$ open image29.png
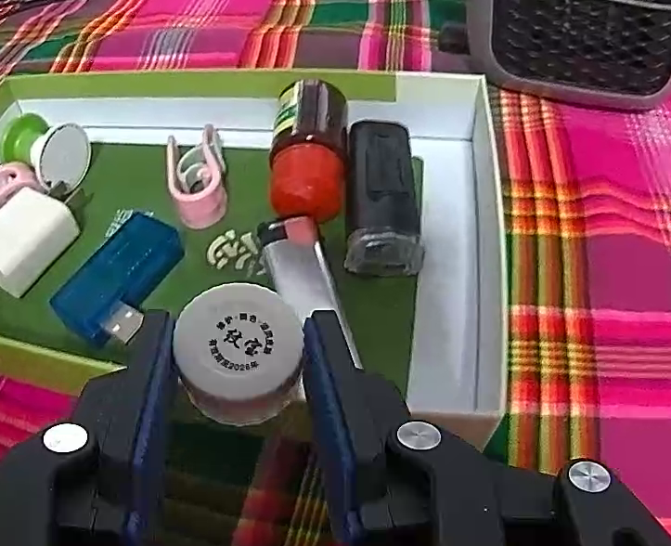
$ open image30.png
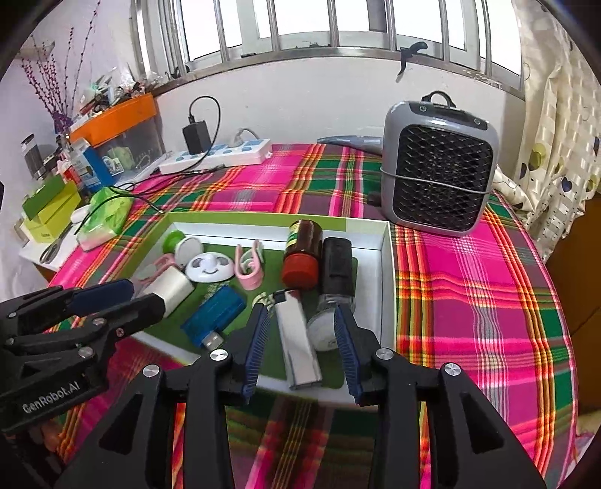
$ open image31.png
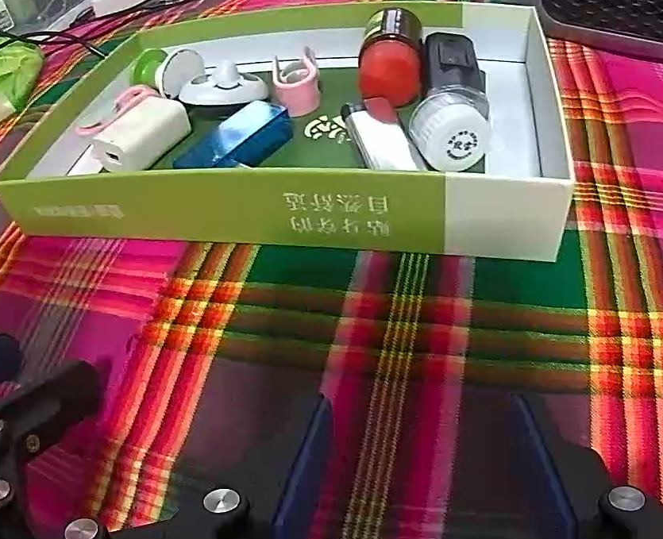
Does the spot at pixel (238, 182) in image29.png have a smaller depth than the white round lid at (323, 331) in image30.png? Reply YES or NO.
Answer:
NO
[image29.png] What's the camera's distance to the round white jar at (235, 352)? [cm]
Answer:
11.2
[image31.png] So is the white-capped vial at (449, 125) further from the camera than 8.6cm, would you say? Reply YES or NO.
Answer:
YES
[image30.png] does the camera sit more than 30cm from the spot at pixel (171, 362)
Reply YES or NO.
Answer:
NO
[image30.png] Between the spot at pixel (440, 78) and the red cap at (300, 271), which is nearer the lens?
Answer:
red cap at (300, 271)
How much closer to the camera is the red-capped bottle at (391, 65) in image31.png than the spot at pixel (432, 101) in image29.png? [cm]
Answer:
3.3
